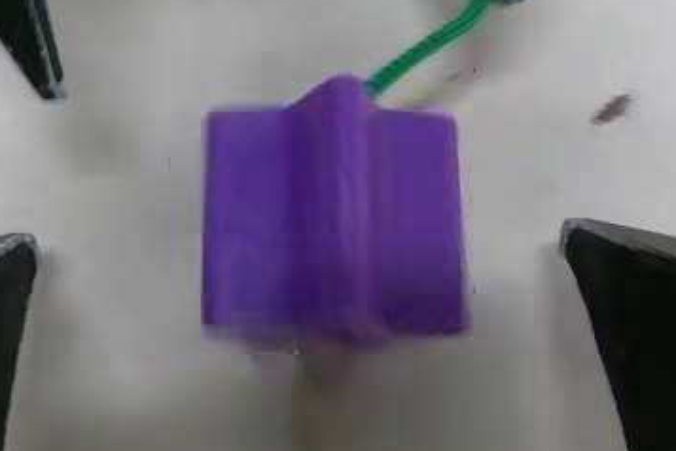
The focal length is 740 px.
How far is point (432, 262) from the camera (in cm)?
8.3
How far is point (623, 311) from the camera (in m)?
0.09
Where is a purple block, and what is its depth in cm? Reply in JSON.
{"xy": [334, 198], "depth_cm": 8.4}
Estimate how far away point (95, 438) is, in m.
0.10
